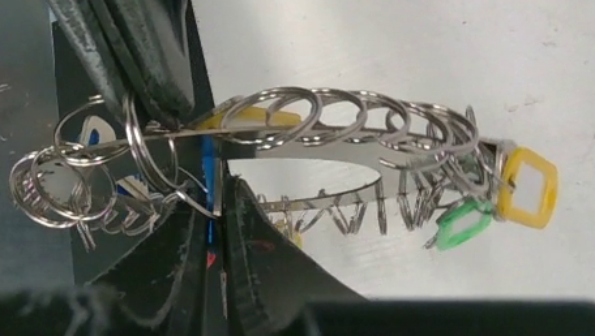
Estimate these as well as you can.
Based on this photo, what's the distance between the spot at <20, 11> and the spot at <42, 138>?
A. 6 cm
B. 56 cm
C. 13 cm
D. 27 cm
C
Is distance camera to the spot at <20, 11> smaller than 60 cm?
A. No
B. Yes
B
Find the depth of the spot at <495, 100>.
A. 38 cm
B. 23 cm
A
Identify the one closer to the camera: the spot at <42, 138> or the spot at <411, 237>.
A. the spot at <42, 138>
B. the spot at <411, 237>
B
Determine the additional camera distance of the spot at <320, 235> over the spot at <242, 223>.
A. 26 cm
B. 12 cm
A
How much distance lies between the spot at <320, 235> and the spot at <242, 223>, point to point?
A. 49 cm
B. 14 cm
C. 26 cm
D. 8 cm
C
